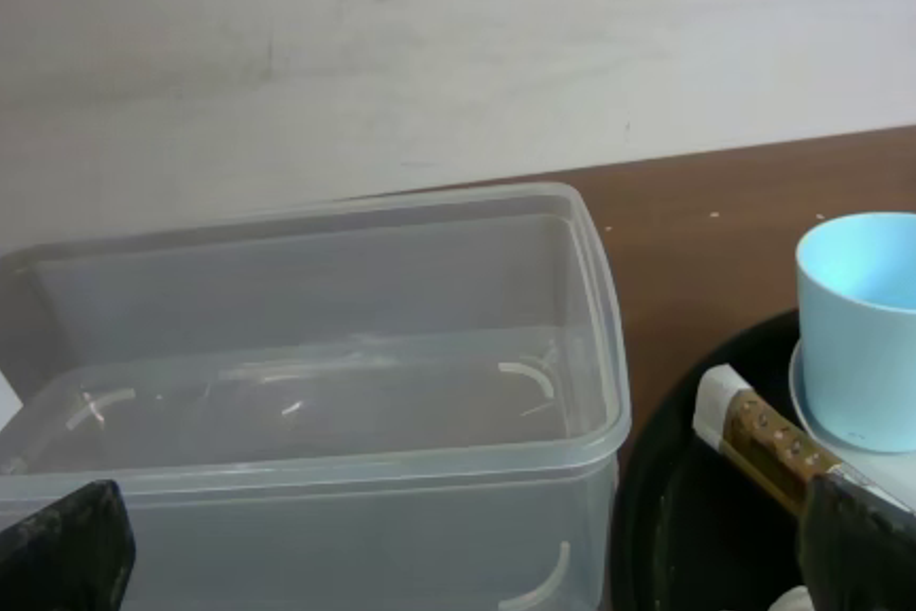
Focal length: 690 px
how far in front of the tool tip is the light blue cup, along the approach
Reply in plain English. 7.8 in along the approach axis.
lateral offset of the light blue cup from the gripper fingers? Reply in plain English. 7.6 in right to line up with the light blue cup.
